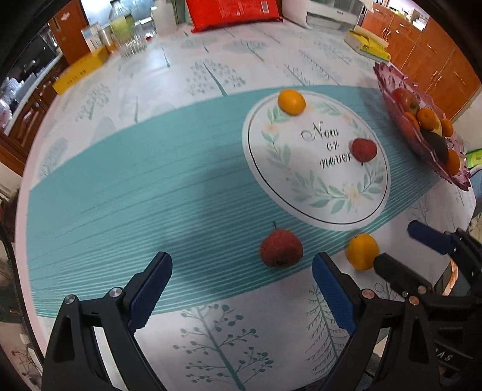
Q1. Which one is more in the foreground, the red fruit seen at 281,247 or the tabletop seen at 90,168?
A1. the red fruit

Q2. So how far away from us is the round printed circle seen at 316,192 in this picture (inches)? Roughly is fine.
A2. approximately 7 inches

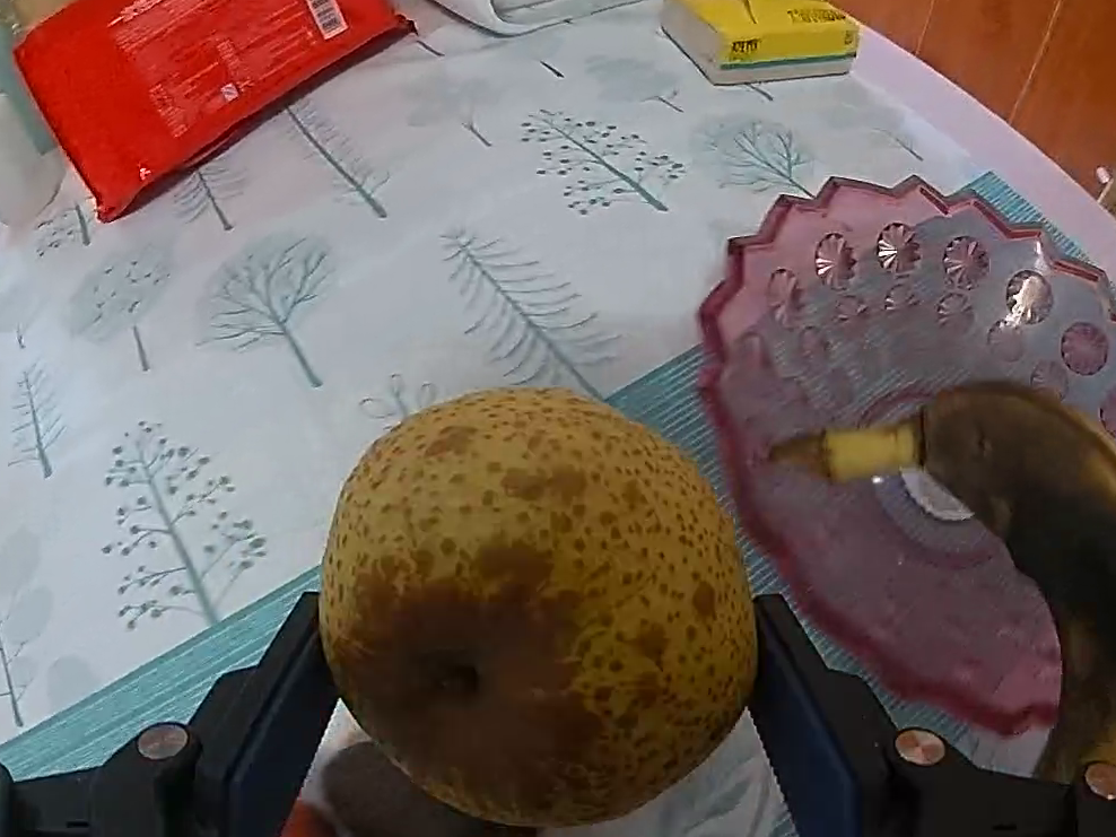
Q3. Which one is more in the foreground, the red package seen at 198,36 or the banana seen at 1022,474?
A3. the banana

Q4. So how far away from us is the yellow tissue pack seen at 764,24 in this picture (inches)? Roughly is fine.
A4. approximately 17 inches

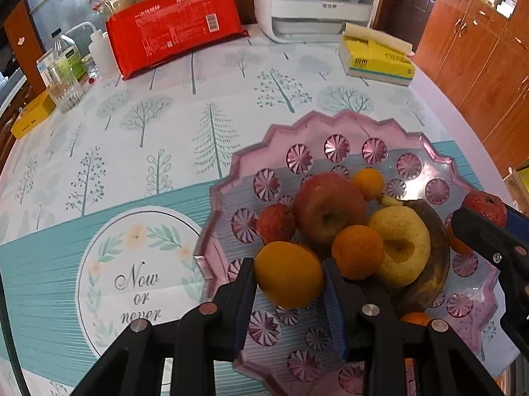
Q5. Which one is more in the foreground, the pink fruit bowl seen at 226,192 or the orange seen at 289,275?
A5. the orange

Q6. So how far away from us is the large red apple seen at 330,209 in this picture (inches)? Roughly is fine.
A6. approximately 7 inches

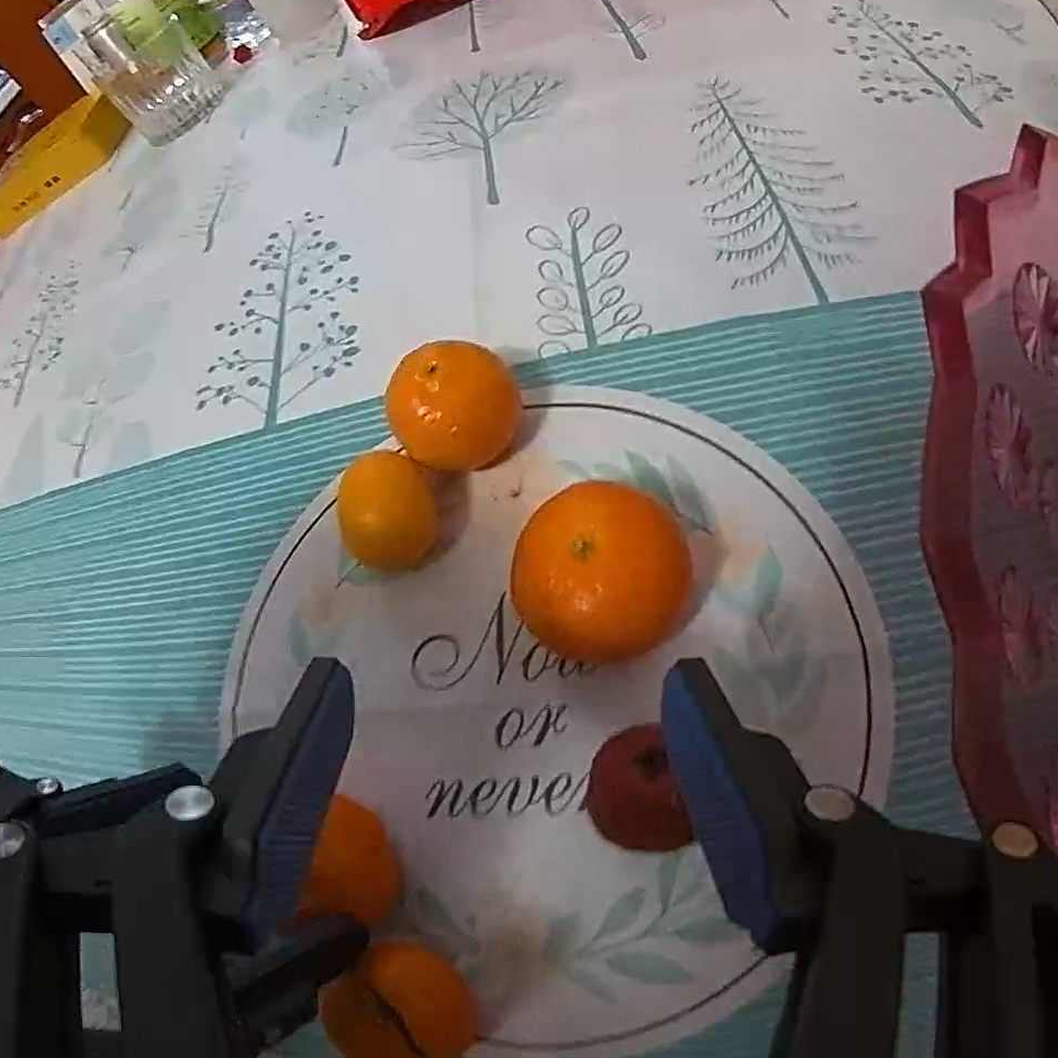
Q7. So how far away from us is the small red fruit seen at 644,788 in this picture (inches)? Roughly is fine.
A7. approximately 5 inches

